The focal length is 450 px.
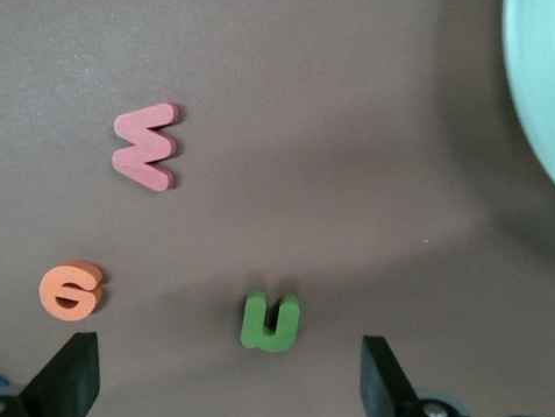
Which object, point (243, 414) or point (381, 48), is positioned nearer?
point (381, 48)

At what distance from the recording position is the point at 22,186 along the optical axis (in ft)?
0.625

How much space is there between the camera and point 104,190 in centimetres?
19.0

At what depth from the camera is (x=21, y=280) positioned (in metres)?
0.200

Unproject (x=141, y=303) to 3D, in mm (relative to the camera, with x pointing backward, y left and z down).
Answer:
(-202, 61, 42)

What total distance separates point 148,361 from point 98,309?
3.3 centimetres

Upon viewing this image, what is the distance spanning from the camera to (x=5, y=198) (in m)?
0.192

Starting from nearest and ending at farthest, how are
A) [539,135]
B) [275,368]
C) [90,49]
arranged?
[539,135] < [90,49] < [275,368]

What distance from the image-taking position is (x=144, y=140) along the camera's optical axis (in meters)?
0.179

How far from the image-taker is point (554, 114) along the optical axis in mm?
170

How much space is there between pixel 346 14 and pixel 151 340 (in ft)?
0.535

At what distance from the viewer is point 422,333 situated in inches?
7.99

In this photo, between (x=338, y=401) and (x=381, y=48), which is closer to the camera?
(x=381, y=48)

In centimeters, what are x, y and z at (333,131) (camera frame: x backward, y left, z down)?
(-18.3, -2.3, -3.2)

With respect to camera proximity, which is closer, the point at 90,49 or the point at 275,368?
the point at 90,49

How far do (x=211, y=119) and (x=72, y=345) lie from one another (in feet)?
0.319

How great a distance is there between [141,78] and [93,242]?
7.4 centimetres

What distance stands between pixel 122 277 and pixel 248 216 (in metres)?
0.063

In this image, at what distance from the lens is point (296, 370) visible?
20.8 centimetres

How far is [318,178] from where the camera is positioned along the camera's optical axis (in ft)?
0.617

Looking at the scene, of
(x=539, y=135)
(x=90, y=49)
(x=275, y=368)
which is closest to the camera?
(x=539, y=135)

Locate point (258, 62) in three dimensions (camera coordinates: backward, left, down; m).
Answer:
(-0.178, 0.008, -0.059)
